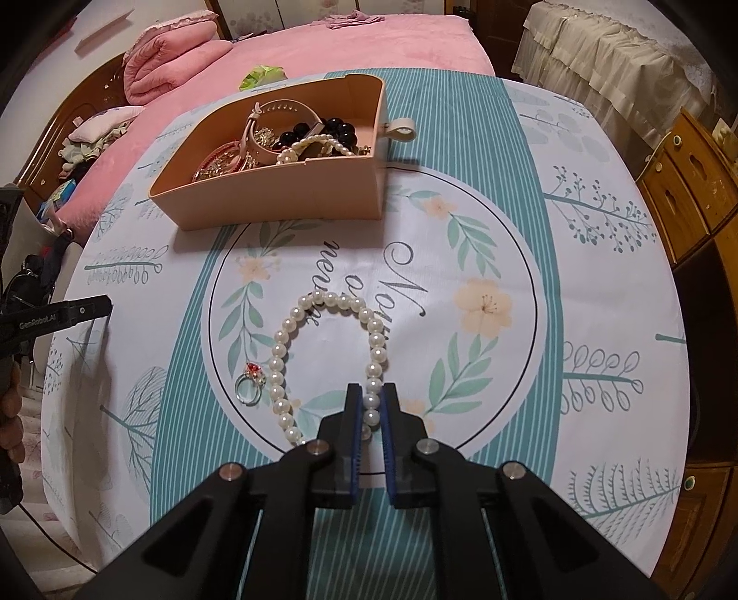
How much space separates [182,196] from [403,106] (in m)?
0.213

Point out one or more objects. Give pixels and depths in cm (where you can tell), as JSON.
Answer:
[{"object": "red stone", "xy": [249, 385], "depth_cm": 14.0}, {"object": "white pearl bracelet", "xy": [322, 355]}, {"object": "pink jewelry box", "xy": [286, 194], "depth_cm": 15.2}]

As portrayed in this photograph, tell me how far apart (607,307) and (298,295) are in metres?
0.191

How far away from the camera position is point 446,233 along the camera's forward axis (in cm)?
15.9

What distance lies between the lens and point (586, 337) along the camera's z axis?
0.127m

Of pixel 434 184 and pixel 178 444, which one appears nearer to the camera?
pixel 178 444

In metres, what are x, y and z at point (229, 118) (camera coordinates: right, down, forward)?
(-0.139, -0.196, 0.200)

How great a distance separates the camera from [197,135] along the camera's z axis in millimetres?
185

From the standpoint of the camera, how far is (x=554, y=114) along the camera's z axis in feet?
0.672

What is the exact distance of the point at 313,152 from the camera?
17.4 cm

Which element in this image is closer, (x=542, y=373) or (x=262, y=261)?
(x=542, y=373)

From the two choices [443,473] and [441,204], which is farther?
[441,204]

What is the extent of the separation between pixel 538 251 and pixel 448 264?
0.062 meters

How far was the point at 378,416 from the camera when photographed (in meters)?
0.128

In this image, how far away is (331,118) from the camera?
0.191 m

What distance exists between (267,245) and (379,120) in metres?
0.106

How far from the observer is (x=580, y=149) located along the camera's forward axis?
0.182m

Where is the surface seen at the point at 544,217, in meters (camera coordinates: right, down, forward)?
(0.119, -0.069, 0.157)
